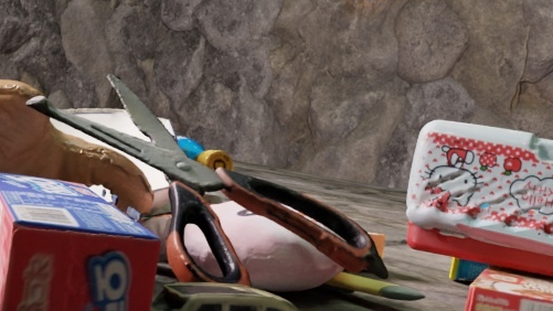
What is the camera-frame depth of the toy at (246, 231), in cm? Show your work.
Opposite edges: (144, 223), (341, 272)
Actual span across the line of sight ≈ 13.1 cm
Apparent span = √((341 - 144)² + (272 - 223)²) = 203 px
Focal length ≈ 1010 px
Depth = focal length · actual span / apparent span = 1010 · 13.1 / 203 = 65.2 cm
